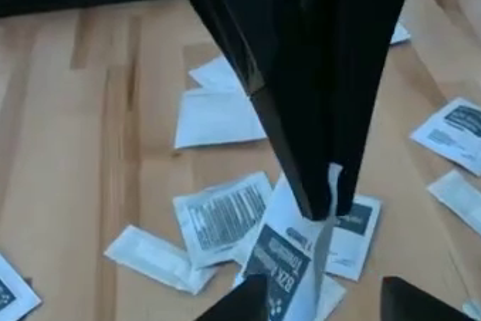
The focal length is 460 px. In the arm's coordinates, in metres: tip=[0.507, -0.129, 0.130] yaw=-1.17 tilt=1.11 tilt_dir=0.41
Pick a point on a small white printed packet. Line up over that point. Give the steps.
Small white printed packet: pixel (292, 274)
Going straight down, the gripper lands at: (326, 309)
Gap right in the image ≈ -0.009 m
Gap up in the image ≈ 0.008 m
Image right, in the arm's axes = (cos(yaw), sin(yaw)) = (cos(-1.17), sin(-1.17)) = (0.390, -0.921)
Image up, in the arm's axes = (-sin(yaw), cos(yaw)) = (0.921, 0.390)
Move = gap right × image right + gap up × image up = -0.009 × (0.390, -0.921) + 0.008 × (0.921, 0.390) = (0.004, 0.011) m
New position = tip + move = (0.507, -0.129) + (0.004, 0.011) = (0.511, -0.118) m
Length of the move = √(0.004² + 0.011²) = 0.012 m
Lined up to begin with (within 0.02 m)? 0.012 < 0.02, so yes
